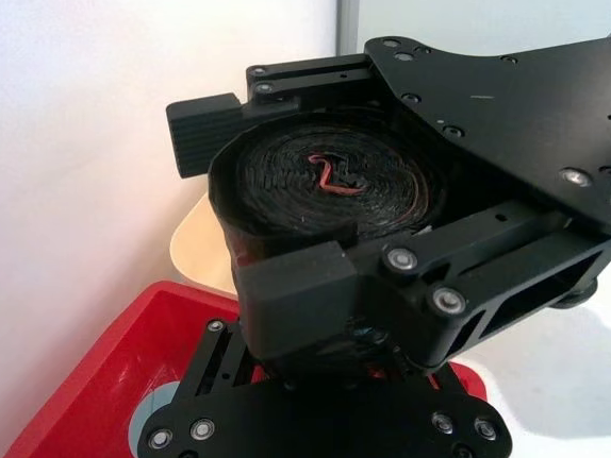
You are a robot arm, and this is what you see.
Say how far the surface at column 397, row 319 is from the surface at column 494, row 447. I need it in mm. Number only.

46

Say how far the surface at column 31, row 184 is from the surface at column 306, row 142. I need it in mm. Number only.

201

Say how far the surface at column 340, row 126 is from the surface at column 274, row 3. I need it in mm. Number only.

459

Along the optical axis, what's the offset from the surface at column 494, row 447 to the surface at column 306, row 142, in mm? Number only.

21

